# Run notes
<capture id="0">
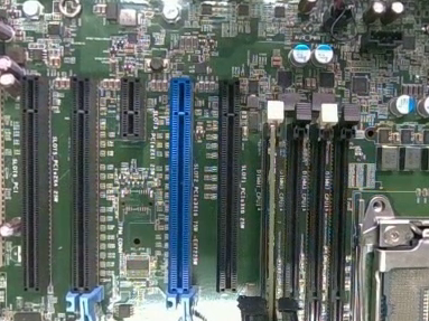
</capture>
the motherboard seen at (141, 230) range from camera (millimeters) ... 195
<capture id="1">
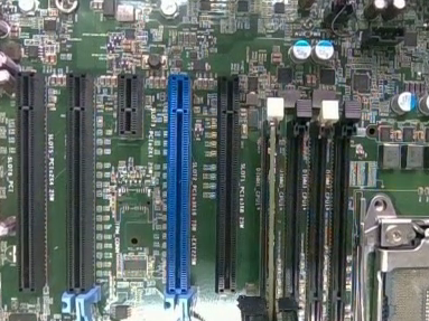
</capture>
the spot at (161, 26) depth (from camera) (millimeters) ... 192
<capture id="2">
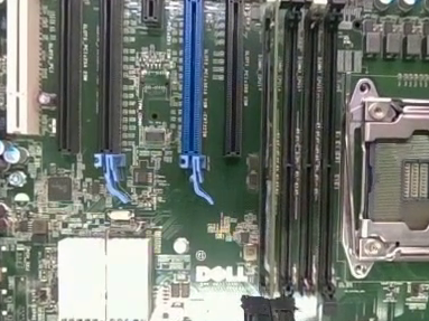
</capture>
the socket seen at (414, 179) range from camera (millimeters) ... 219
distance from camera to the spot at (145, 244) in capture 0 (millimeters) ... 195
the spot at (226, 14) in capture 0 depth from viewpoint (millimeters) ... 194
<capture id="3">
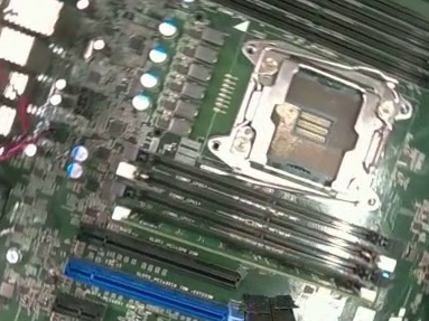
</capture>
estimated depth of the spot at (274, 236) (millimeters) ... 244
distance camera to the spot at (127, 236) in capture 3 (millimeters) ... 244
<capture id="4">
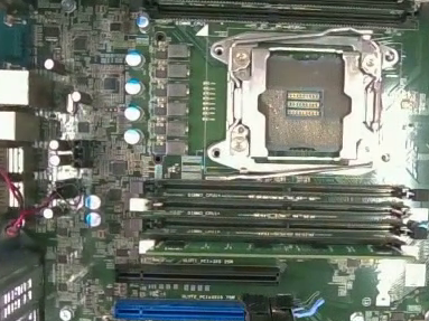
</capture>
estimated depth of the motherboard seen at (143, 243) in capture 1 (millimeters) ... 192
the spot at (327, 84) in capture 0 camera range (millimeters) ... 192
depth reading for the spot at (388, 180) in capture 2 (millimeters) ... 220
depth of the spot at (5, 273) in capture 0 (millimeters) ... 196
